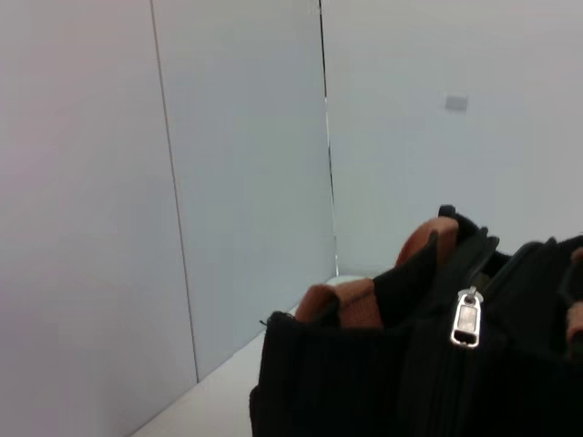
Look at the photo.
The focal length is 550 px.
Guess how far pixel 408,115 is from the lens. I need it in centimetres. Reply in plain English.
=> Pixel 408,115 lies at roughly 82cm from the camera.
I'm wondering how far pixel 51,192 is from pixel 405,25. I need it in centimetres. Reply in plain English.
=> From pixel 405,25 to pixel 51,192 it is 57cm.
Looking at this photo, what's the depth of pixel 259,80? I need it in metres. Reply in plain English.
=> The distance from the camera to pixel 259,80 is 0.67m.
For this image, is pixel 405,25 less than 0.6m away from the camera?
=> no
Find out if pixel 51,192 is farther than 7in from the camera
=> yes
